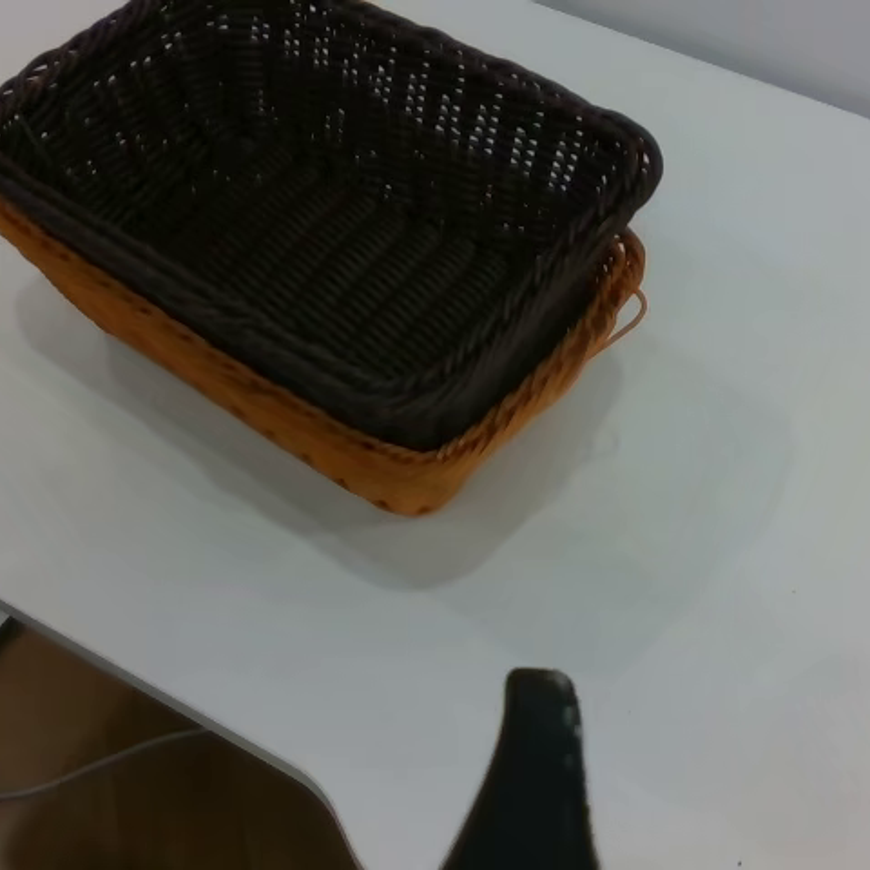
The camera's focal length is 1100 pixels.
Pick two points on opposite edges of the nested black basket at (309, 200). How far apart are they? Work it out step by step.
Physical size ≈ 30.4 cm
Edges: (80, 34), (572, 321)
Size in pixels = √((572 - 80)² + (321 - 34)²) = 570 px
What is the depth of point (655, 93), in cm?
76.3
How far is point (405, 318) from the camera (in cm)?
60.9
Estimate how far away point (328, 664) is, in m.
0.513
